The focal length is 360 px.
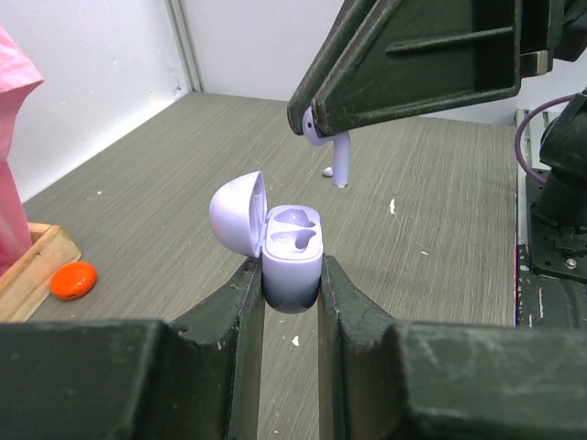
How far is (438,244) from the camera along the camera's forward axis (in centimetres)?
42.9

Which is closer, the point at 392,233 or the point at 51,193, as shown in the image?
the point at 392,233

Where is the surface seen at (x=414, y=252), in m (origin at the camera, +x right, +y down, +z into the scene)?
(0.142, 0.037, 0.423)

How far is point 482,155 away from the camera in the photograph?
1.844ft

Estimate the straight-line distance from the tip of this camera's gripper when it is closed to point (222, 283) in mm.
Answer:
281

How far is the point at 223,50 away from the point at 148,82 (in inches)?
7.16

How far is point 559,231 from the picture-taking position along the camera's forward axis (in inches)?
16.20

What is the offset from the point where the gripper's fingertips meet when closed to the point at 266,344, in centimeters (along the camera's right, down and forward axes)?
(-2.4, 10.3, 20.0)

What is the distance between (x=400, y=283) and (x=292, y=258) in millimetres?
306

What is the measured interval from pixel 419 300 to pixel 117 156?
574mm

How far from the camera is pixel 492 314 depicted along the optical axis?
35.2 centimetres

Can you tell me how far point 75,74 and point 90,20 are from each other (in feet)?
0.34

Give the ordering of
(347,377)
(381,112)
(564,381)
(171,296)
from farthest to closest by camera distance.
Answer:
(171,296) → (381,112) → (347,377) → (564,381)

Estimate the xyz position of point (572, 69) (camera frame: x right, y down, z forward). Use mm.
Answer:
(461, -251, 587)

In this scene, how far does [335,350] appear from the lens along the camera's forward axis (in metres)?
0.08

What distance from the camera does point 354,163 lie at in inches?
22.65

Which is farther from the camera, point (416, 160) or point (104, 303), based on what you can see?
point (416, 160)

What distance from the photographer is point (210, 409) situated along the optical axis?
2.42 inches

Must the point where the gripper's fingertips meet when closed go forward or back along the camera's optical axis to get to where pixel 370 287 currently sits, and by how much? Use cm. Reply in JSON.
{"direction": "forward", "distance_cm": 24.1}

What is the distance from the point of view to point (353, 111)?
4.93 inches

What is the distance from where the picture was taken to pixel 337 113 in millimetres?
123

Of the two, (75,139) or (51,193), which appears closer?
(51,193)

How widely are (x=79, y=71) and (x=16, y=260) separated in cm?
39.5

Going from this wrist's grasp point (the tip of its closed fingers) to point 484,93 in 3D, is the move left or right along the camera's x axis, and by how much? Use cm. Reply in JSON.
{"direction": "right", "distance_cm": 7.7}

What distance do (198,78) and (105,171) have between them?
0.39m

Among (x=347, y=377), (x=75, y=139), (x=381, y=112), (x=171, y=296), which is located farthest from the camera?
(x=75, y=139)

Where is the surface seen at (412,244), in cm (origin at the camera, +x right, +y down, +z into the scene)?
(14.3, 2.8, 43.3)
